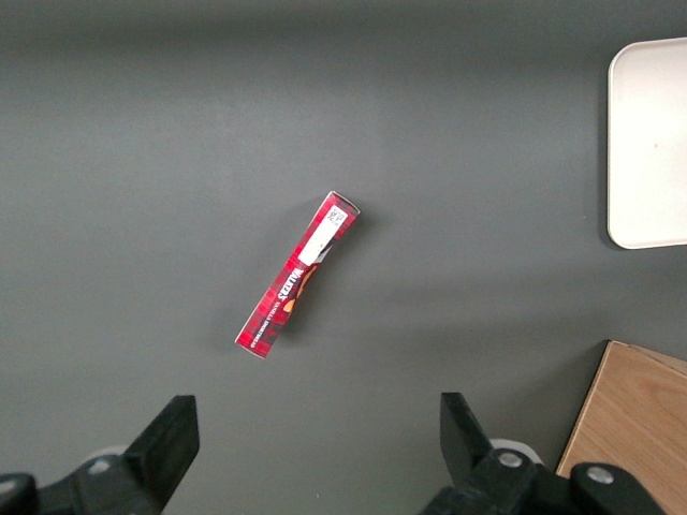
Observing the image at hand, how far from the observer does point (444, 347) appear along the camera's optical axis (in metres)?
0.594

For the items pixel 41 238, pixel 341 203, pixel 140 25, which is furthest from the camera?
pixel 41 238

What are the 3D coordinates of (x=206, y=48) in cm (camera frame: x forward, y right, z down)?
(52.9, -17.9, -27.4)

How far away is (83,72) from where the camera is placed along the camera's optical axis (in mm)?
531

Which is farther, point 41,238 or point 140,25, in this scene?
point 41,238

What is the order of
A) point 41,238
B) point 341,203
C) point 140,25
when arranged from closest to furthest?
point 341,203, point 140,25, point 41,238

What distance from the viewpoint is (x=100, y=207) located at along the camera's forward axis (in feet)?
1.831

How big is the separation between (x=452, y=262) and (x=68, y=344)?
551 mm

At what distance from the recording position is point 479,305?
58.4 centimetres

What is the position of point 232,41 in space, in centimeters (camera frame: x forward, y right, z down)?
(52.7, -14.5, -28.3)

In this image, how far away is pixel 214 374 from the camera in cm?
59.4

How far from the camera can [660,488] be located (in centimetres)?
45.4

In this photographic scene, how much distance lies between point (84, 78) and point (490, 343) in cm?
65.0

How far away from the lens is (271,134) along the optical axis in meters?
0.546

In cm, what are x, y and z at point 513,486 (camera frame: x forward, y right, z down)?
(8.7, 3.5, 4.7)

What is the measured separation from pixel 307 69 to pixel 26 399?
0.608 m

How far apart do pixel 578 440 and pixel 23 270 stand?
2.665 feet

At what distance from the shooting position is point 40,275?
57.0cm

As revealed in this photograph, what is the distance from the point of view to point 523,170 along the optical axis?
55.9 centimetres

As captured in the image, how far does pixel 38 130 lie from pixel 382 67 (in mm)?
458

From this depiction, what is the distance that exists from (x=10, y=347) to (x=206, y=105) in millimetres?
437

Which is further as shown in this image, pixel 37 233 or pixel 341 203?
pixel 37 233

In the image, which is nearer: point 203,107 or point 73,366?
point 203,107
